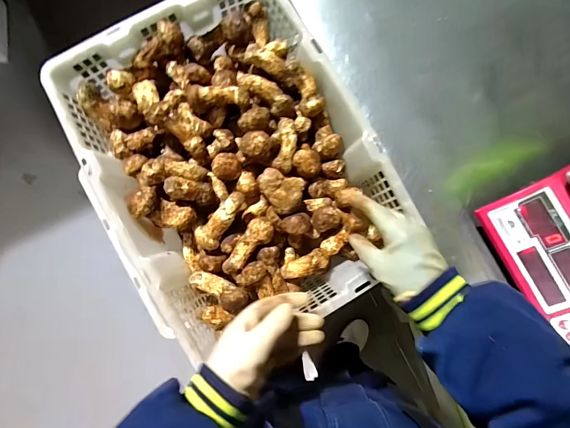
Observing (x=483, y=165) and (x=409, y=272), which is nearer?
(x=409, y=272)

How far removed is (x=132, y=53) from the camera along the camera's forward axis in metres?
0.479

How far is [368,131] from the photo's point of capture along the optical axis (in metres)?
0.453

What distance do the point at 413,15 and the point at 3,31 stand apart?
4.667 feet

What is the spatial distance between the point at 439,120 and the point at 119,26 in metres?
0.480

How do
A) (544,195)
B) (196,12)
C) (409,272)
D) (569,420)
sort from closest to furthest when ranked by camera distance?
(569,420)
(409,272)
(544,195)
(196,12)

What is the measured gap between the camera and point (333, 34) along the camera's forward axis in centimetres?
50.2

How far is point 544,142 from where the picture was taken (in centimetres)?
51.9

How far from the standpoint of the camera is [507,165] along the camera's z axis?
20.29 inches

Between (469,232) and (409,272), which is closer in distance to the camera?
(409,272)

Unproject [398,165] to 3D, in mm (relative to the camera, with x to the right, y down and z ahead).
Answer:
(171, -73, 498)

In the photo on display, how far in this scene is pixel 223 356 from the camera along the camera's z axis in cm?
32.7

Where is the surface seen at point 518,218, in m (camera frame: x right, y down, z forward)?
(0.313, 0.006, 0.443)

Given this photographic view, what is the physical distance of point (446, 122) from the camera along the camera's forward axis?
50.0 centimetres

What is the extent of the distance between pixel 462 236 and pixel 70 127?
0.577 meters

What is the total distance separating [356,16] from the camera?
0.508 meters

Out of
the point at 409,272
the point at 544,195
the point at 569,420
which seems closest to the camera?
the point at 569,420

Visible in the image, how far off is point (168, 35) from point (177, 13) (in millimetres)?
39

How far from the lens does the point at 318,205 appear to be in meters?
0.505

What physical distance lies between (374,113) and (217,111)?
241 mm

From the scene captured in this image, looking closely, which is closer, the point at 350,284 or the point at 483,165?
the point at 350,284

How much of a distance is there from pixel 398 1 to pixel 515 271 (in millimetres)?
438

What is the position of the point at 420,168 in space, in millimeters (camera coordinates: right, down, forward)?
(203, -69, 495)
